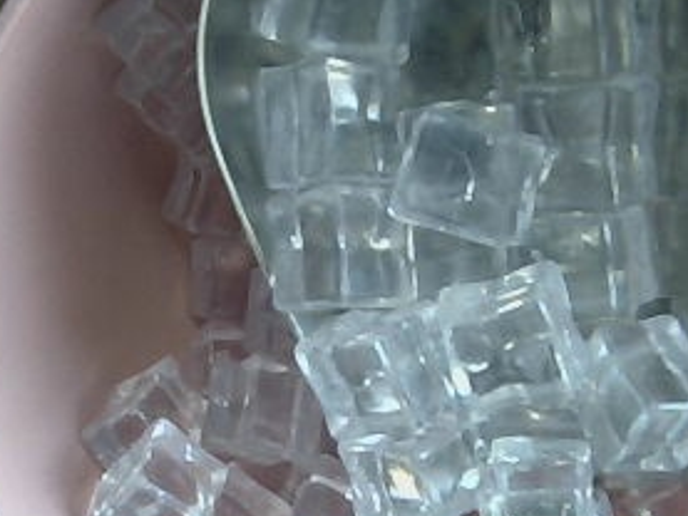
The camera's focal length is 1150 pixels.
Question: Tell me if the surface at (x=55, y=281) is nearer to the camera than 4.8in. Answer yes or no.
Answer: No.

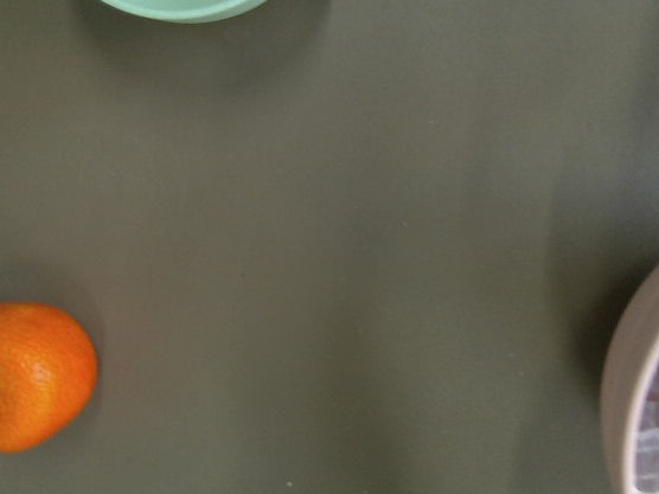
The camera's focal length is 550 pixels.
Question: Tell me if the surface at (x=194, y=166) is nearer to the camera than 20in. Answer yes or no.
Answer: Yes.

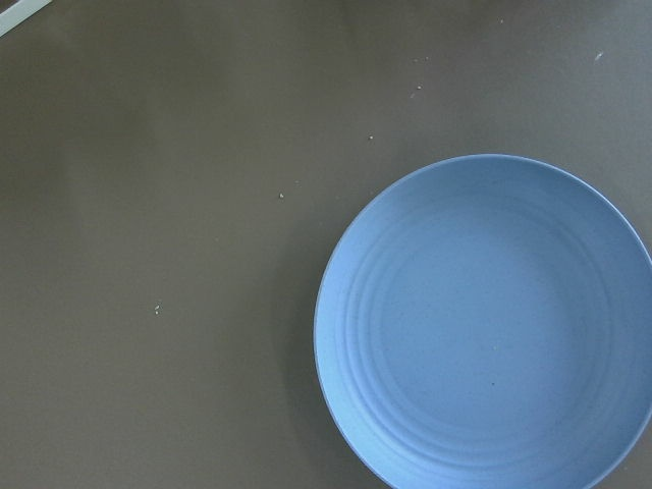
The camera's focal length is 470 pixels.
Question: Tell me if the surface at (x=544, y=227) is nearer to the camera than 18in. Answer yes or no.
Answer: Yes.

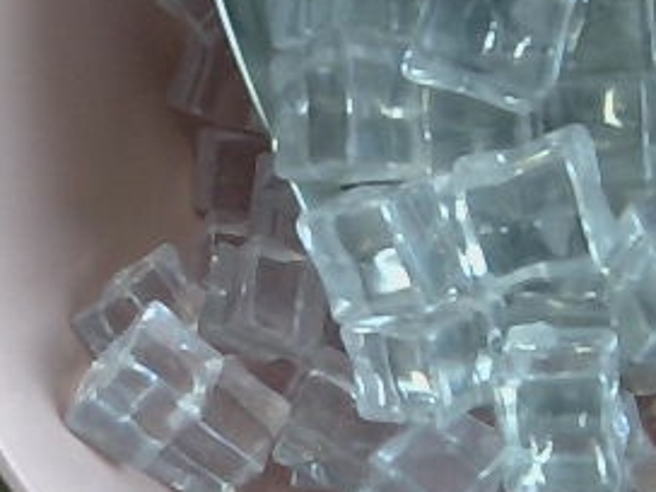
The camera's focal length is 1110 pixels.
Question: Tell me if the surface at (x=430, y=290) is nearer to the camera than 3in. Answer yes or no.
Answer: No.

